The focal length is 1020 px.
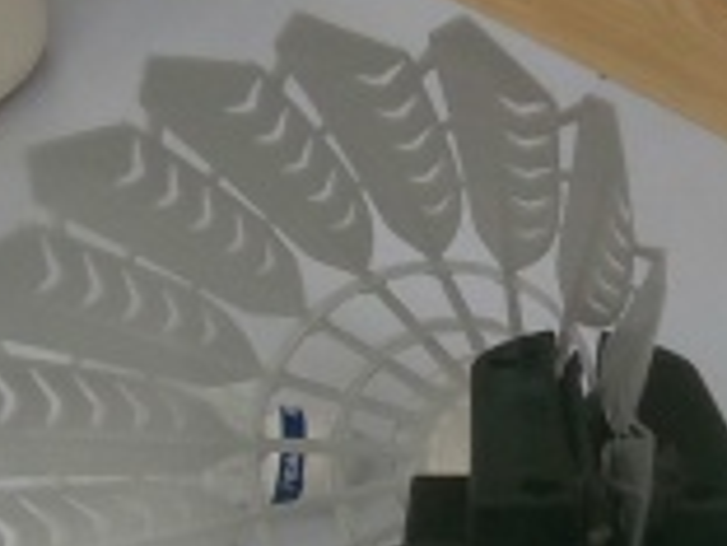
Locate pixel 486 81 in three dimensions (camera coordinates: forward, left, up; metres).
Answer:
(0.146, -0.018, 0.027)

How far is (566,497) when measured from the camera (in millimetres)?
79

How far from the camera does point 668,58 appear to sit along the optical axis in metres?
0.40

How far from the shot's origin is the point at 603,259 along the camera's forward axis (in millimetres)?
132

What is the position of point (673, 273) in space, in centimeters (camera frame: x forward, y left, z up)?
(31.6, -9.9, 0.0)

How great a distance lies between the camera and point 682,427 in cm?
8.9

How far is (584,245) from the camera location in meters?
0.14

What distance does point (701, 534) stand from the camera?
0.243 ft

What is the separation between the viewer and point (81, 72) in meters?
0.36

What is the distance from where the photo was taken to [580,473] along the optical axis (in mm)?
85

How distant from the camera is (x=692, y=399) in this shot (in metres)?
0.10

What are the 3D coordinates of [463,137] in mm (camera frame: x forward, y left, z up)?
(154, -15, 20)
